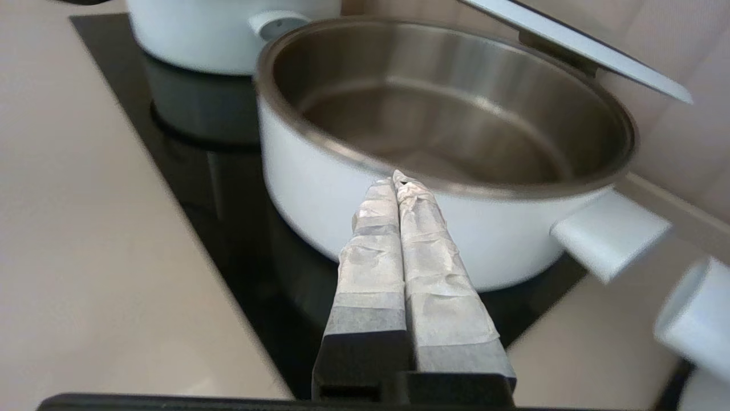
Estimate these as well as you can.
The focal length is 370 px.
If you kept only the pixel columns with index below width / 2, would the handle still be visible? Answer: no
Would the horizontal pixel coordinate of the centre be larger than that of the handle? Answer: no
